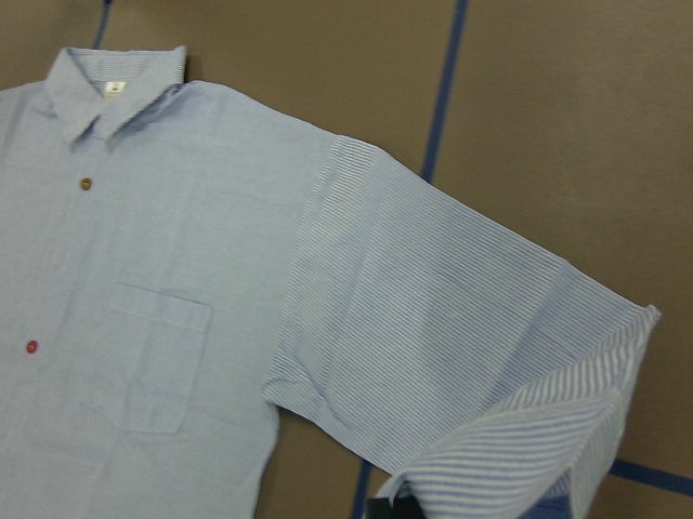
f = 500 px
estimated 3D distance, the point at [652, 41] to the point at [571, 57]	5 centimetres.
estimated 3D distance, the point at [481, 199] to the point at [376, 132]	10 centimetres.
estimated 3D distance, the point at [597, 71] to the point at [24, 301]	55 centimetres.
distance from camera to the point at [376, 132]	41 centimetres.
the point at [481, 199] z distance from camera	37 centimetres.
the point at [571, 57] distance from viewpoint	37 centimetres.
